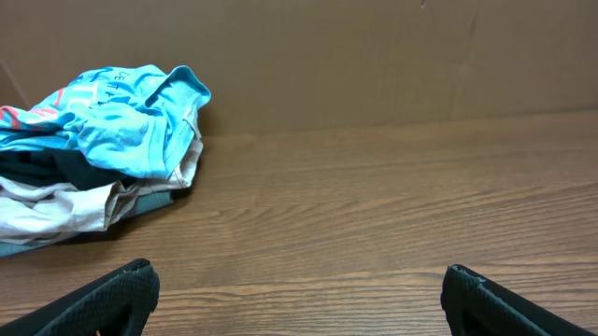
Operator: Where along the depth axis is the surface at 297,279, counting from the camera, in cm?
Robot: 29.9 centimetres
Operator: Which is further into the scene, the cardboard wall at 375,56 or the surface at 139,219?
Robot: the cardboard wall at 375,56
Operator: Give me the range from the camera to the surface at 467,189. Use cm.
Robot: 41.5 centimetres
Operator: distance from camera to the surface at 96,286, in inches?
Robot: 2.8 inches
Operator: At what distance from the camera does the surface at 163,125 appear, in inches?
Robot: 15.2 inches
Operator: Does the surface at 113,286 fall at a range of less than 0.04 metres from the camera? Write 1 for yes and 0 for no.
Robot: 0
